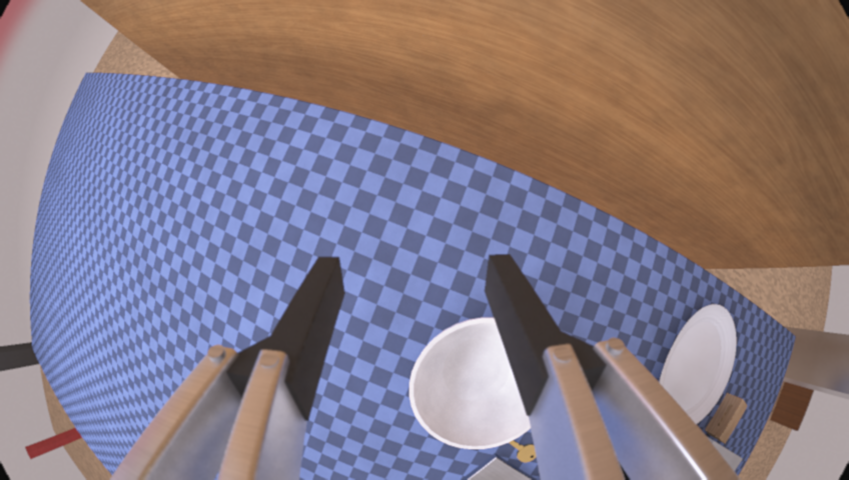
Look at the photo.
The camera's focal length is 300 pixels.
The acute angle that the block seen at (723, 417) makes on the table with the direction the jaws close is 51°.
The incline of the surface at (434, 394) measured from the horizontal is 52°.
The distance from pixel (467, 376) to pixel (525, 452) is 11 centimeters.
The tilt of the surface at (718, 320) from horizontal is 31°.
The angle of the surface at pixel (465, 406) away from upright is 48°.
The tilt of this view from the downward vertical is 5°.
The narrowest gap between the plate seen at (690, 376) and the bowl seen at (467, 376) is 15 centimeters.
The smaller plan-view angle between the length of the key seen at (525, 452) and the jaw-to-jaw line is 46°.
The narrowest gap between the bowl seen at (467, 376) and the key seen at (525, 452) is 3 centimeters.
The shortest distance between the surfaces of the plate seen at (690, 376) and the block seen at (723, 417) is 4 centimeters.
